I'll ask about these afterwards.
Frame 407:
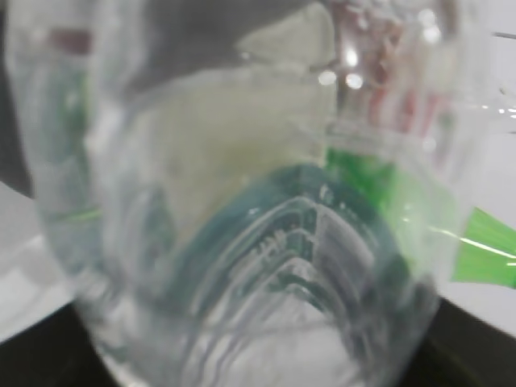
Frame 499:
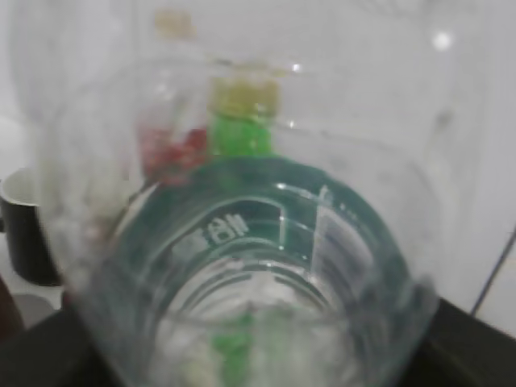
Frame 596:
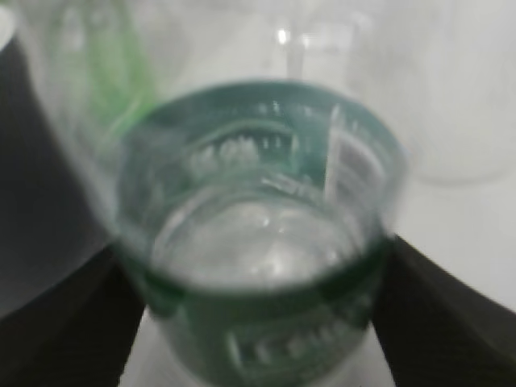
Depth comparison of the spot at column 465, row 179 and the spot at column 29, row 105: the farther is the spot at column 465, row 179.
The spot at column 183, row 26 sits 0.295 m from the camera.
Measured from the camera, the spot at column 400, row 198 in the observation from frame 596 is 0.160 m away.
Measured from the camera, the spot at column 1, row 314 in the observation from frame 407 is 0.171 m away.
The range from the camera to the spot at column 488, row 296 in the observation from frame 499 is 0.312 m.
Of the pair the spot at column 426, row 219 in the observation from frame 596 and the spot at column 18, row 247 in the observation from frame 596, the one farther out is the spot at column 426, row 219 in the observation from frame 596.
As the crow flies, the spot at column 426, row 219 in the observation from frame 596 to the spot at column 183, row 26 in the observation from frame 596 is 0.227 m.
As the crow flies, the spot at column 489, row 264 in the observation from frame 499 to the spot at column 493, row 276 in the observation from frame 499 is 0.010 m.
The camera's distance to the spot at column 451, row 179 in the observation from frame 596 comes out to 0.164 m.
